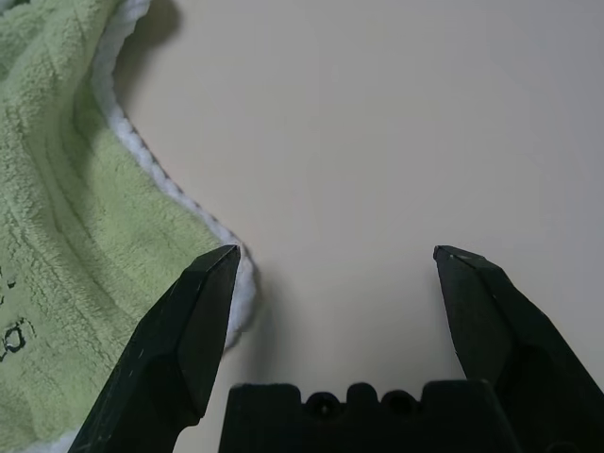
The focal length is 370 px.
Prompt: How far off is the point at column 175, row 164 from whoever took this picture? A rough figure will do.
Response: 16 centimetres.

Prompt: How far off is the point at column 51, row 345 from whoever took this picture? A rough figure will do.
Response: 13 centimetres.

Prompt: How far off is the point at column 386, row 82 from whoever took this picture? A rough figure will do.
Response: 19 centimetres.

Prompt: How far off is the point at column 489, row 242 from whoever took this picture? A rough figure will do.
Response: 16 centimetres.

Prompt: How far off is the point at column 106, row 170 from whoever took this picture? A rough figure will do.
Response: 16 centimetres.

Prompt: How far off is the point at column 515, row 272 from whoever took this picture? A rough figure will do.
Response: 16 centimetres.

